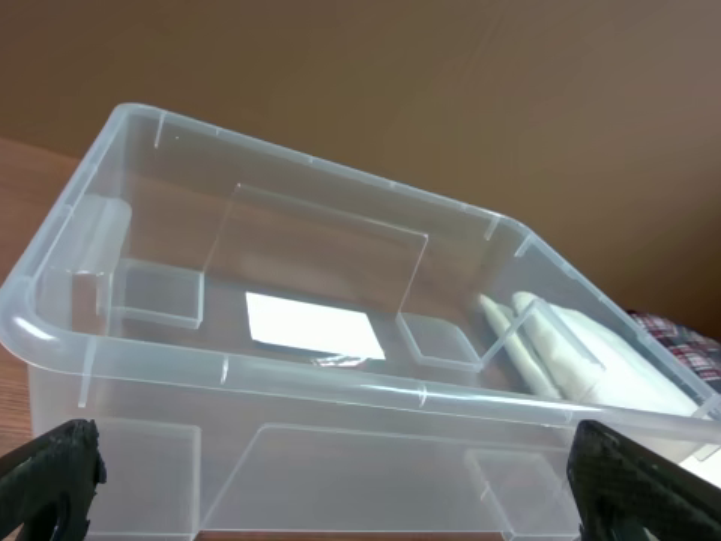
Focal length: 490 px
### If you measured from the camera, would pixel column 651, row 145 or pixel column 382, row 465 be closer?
Pixel column 382, row 465.

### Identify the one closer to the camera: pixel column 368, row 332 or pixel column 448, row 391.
Pixel column 448, row 391.

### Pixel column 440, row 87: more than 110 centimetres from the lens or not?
Nope.

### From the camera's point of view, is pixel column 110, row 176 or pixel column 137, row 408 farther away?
Pixel column 110, row 176.

